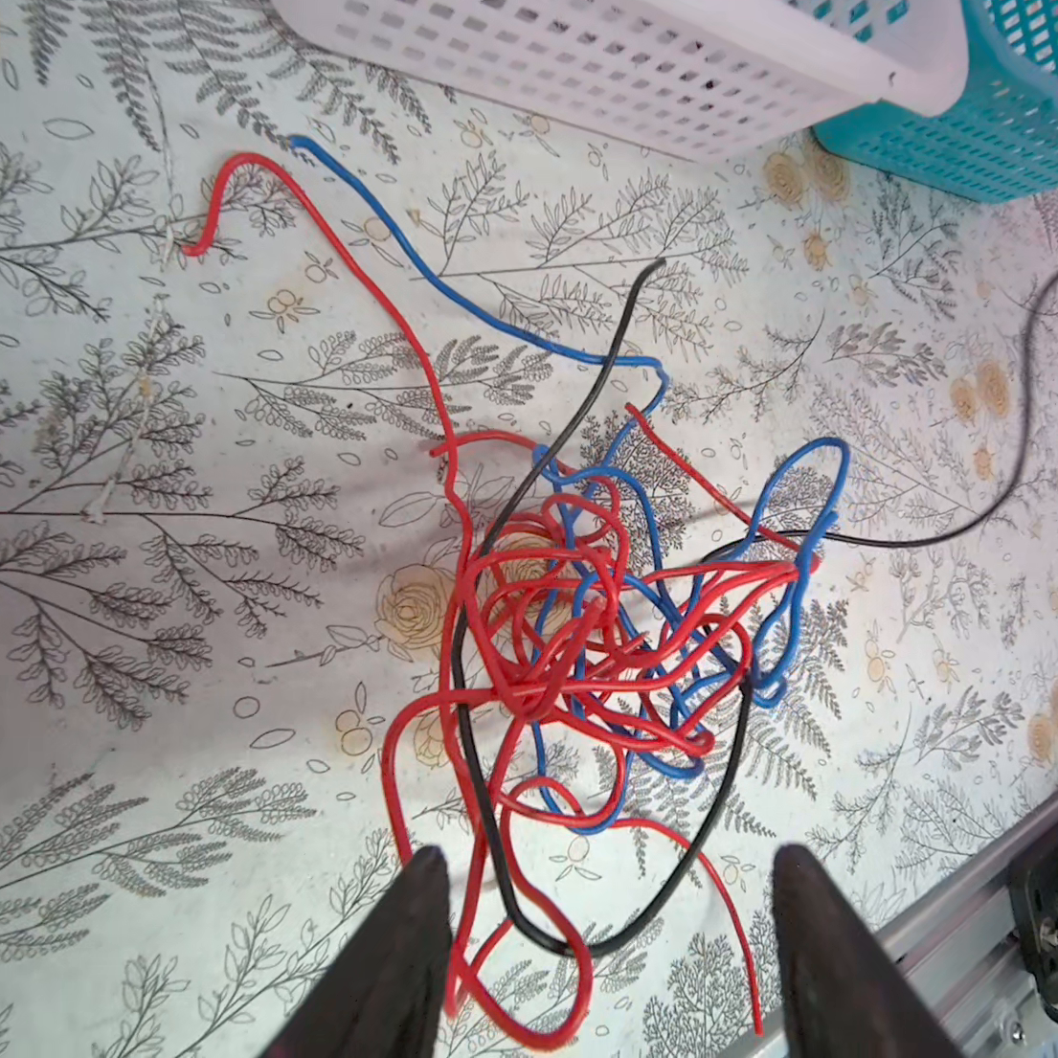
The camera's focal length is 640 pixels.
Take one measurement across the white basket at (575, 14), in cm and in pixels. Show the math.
Actual size: about 23.4 cm
Opposite edges: (302, 34), (964, 34)
Size in the image = 964 - 302 = 662 px
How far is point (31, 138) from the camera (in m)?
0.175
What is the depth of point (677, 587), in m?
0.267
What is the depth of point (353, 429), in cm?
20.9
